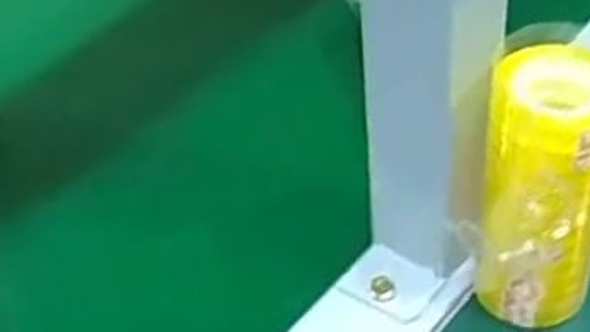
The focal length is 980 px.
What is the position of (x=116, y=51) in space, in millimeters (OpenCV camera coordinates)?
(-108, -69, 612)

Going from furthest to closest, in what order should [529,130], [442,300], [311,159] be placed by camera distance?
1. [311,159]
2. [442,300]
3. [529,130]

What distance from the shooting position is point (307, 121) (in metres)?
0.566

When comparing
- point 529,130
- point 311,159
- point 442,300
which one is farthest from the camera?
point 311,159

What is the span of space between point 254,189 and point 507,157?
24.4 centimetres

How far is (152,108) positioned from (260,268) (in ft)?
0.388

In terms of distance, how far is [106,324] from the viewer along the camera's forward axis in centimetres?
59.8

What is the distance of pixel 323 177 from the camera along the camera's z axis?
560mm

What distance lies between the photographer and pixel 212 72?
592 millimetres

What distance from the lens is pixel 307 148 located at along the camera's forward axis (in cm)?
56.5

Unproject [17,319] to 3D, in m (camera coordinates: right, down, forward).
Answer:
(-0.168, 0.094, 0.606)

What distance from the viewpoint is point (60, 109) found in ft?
2.015

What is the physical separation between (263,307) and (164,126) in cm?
12.5

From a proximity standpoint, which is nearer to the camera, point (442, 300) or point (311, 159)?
point (442, 300)

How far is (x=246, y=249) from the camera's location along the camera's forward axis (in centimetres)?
57.9

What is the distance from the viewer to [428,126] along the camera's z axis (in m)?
0.368

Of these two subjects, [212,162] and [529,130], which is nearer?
[529,130]

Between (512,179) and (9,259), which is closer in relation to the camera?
(512,179)

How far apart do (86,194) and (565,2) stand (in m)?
0.317

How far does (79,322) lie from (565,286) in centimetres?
32.1

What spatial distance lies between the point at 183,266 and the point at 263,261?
2.02 inches

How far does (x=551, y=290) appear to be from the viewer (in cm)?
39.2

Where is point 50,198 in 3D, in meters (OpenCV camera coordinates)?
(-0.149, 0.020, 0.612)
